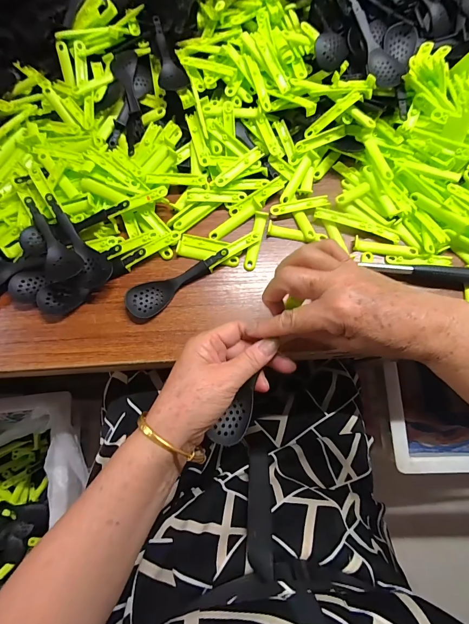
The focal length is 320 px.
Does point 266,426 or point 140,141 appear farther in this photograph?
point 266,426

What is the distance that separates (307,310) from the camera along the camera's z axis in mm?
265

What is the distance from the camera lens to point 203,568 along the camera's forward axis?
0.298 metres

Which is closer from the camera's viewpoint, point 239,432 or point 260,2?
point 239,432

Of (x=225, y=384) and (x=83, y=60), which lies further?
(x=83, y=60)

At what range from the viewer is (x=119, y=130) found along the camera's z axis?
41.8 centimetres

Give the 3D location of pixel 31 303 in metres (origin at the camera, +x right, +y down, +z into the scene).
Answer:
(-0.234, -0.010, 0.364)

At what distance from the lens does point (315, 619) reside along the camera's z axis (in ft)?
0.659

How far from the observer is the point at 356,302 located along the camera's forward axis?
0.248 m

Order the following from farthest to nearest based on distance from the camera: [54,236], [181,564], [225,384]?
[54,236] > [181,564] > [225,384]

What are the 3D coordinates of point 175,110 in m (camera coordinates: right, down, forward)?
(-0.078, -0.265, 0.416)

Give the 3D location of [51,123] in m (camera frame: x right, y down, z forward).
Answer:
(-0.246, -0.254, 0.426)

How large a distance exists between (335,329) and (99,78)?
1.549 feet

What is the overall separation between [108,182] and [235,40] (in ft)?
0.811

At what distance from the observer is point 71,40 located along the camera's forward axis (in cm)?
42.6

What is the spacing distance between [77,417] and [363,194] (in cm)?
59.8

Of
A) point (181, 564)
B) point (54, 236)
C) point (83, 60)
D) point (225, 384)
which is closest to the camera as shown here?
point (225, 384)

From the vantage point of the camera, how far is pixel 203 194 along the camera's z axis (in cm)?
39.7

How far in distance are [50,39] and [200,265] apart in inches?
14.67

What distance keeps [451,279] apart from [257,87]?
1.124 feet

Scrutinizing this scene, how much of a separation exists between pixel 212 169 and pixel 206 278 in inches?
6.07

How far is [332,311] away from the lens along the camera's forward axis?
0.823ft

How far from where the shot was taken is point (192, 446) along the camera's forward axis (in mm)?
274
